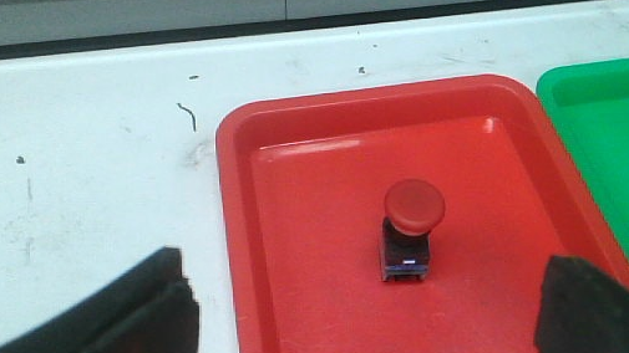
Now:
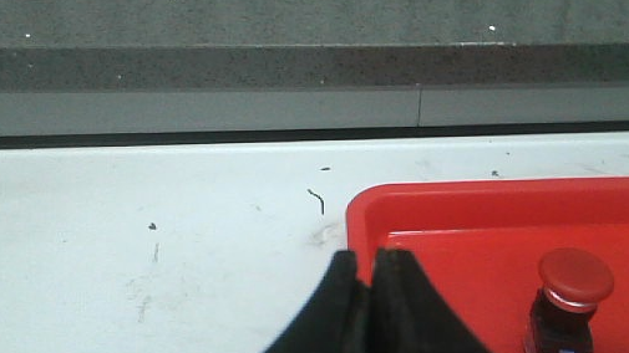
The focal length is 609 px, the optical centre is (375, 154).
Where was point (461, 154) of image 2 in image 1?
[330, 50]
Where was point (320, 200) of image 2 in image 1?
[191, 115]
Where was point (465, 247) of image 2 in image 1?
[331, 156]
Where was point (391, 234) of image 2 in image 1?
[262, 149]
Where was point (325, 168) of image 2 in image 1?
[194, 76]
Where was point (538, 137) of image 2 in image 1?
[404, 24]
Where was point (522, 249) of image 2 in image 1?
[383, 152]
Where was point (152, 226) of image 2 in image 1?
[20, 160]
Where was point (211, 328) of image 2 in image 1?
[97, 263]
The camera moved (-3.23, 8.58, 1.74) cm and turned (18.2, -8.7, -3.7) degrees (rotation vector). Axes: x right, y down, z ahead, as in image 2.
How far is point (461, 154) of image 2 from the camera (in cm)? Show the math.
Match in image 1: (330, 50)
Lens distortion: small
Corrected for the turn = (330, 50) rotated by (-18.2, 8.7, 3.7) degrees = (424, 246)
Shift in y = 246 − 154 = 92 px
Pixels from centre = 246 − 154 = 92 px
Depth = (focal length × move down − pixels from centre × move ahead) ÷ shift = (609 × 8.58 − 92 × 1.74) ÷ 92 = (5225.22 − 160.08) ÷ 92 = 5065.14 ÷ 92 = 55.1 cm
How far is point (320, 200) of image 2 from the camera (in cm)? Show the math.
Match in image 1: (191, 115)
Lens distortion: small
Corrected for the turn = (191, 115) rotated by (-18.2, 8.7, 3.7) degrees = (282, 301)
Shift in y = 301 − 200 = 101 px
Pixels from centre = 301 − 154 = 147 px
Depth = (focal length × move down − pixels from centre × move ahead) ÷ shift = (609 × 8.58 − 147 × 1.74) ÷ 101 = (5225.22 − 255.78) ÷ 101 = 4969.44 ÷ 101 = 49.2 cm
